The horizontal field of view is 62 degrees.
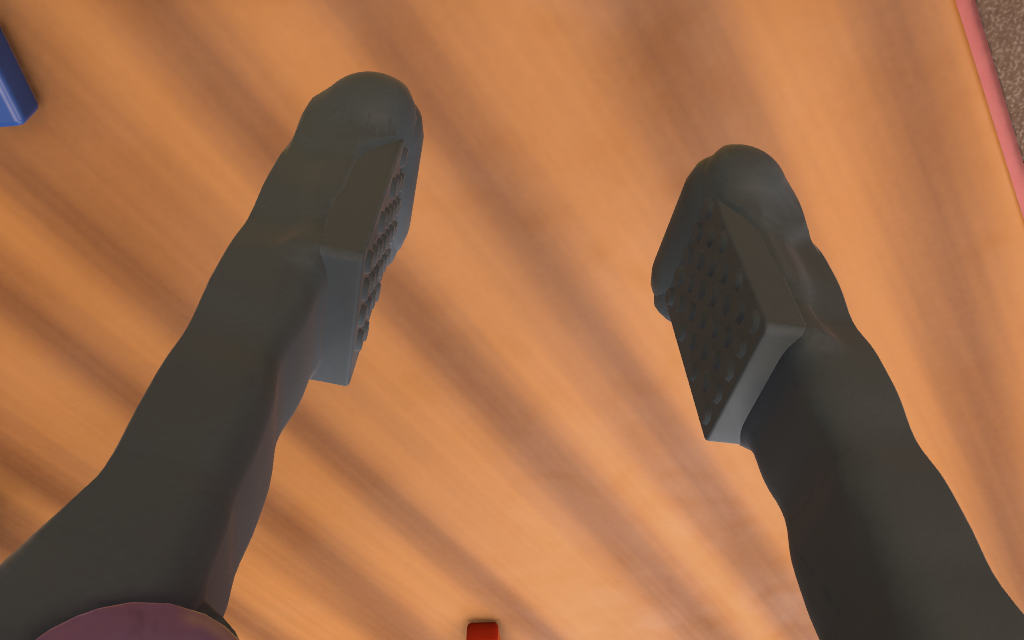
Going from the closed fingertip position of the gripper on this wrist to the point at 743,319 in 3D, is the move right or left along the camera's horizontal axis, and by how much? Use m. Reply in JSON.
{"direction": "right", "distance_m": 0.024}

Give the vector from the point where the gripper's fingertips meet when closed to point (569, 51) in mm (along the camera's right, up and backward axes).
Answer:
(8, 42, -59)

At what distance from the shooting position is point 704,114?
0.666ft

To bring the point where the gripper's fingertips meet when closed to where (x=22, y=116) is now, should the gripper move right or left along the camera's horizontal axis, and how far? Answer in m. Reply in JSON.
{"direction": "left", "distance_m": 0.118}

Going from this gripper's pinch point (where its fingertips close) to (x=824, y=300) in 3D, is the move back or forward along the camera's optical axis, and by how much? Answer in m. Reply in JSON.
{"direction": "back", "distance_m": 0.022}

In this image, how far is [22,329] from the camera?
250 millimetres

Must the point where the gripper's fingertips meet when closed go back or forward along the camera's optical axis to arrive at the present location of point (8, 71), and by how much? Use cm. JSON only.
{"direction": "forward", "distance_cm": 5.7}

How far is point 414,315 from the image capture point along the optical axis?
24.5 cm

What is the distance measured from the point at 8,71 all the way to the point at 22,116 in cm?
1.0

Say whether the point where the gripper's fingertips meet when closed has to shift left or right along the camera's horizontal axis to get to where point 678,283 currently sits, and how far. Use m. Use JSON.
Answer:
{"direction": "right", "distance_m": 0.021}

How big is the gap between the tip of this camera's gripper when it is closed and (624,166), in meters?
0.084

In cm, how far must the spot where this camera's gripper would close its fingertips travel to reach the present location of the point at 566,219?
8.9

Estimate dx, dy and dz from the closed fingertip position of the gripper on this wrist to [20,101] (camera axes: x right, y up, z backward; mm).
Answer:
(-118, 31, -61)

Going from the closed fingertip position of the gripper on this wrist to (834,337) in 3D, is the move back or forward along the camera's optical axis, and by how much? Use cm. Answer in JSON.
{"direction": "back", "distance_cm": 3.0}

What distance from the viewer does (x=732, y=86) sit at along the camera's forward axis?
19.8cm

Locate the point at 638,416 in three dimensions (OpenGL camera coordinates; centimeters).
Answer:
(4.0, -3.1, -27.1)

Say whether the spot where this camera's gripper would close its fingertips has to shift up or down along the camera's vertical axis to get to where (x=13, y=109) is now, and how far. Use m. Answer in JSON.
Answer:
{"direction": "up", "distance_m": 0.029}

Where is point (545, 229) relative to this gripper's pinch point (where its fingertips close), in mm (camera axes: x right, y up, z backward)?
(4, 5, -91)
